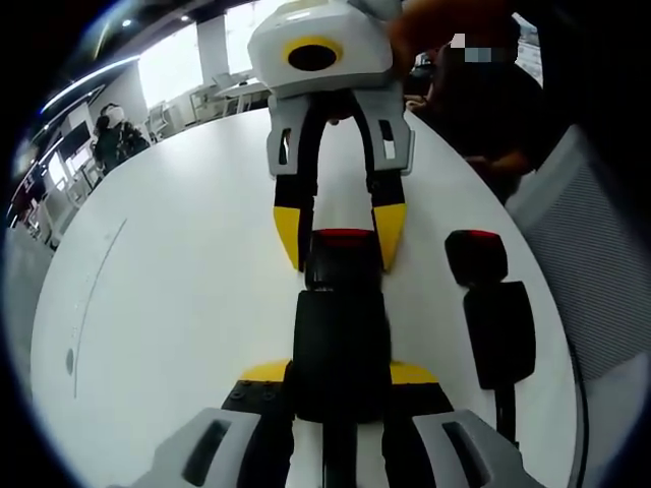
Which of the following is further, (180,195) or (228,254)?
(180,195)

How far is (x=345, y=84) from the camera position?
3.97 inches

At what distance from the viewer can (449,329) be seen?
5.26 inches

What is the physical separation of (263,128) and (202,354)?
1.348 feet

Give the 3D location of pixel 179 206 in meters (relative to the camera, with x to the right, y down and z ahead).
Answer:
(-0.203, -0.068, 0.222)

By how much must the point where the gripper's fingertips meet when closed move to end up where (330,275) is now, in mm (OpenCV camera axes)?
(-6, -49, 19)

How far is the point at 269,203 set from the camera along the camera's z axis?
21.2 centimetres

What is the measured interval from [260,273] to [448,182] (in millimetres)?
246

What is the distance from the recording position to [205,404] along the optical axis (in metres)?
0.10

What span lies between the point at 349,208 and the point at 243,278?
11.6 cm

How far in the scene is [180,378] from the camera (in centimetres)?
11.0

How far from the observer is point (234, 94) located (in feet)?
4.26

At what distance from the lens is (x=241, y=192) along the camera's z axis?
8.95 inches

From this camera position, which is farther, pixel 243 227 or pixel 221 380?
pixel 243 227

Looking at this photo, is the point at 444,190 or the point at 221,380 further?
the point at 444,190

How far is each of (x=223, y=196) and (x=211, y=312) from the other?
14.7cm

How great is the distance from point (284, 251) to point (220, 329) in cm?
8.2

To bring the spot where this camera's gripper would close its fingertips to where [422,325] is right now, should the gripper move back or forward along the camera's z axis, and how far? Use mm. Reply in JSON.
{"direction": "forward", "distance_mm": 21}

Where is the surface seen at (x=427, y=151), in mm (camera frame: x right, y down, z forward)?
(148, -171, 291)

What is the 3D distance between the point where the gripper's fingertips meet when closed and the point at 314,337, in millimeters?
29

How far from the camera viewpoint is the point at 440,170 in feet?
0.84

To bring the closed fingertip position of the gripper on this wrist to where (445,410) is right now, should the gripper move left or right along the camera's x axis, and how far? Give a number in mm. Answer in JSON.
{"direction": "right", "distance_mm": 37}

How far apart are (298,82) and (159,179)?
0.36 metres

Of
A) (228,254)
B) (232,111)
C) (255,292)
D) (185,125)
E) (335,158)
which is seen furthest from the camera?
(185,125)

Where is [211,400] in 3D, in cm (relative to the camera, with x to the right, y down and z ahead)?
(-8.3, 9.5, 10.4)

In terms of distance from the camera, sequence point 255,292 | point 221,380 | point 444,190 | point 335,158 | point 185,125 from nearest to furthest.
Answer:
point 221,380 < point 255,292 < point 444,190 < point 335,158 < point 185,125

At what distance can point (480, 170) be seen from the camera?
1.549ft
